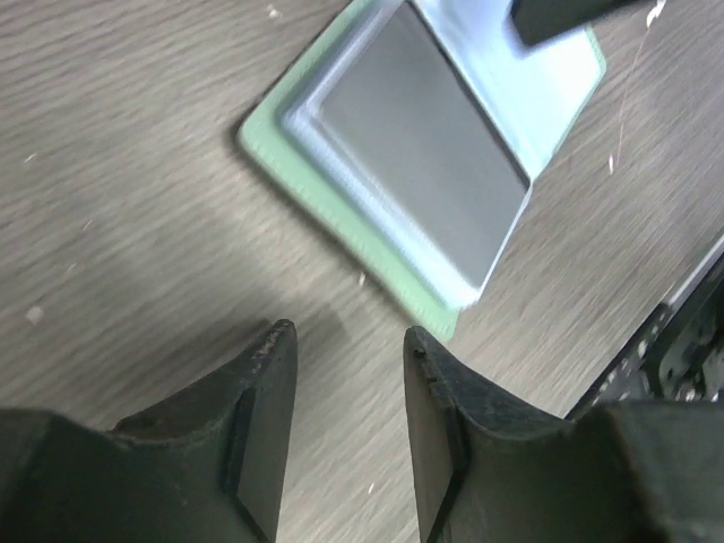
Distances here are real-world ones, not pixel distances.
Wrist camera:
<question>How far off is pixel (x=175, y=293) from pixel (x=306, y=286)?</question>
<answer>I get 1.6 in.</answer>
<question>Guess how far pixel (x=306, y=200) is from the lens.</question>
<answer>About 5.7 in from the camera.</answer>
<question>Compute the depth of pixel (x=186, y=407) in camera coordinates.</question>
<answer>Close to 3.2 in.</answer>
